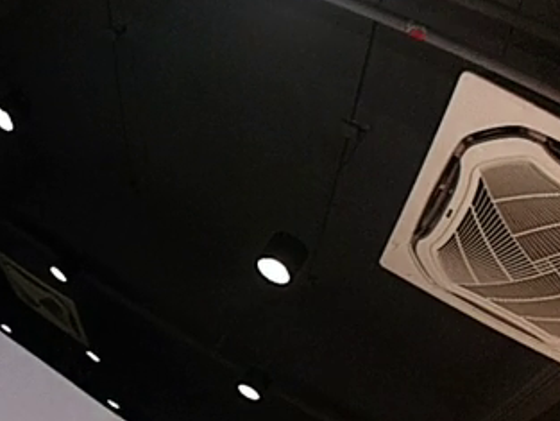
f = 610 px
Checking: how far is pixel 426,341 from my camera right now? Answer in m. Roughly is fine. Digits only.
3.61
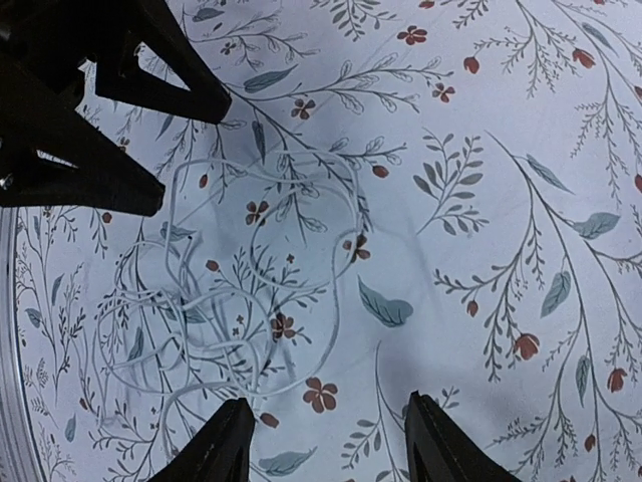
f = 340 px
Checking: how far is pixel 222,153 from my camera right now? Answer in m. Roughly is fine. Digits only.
0.19
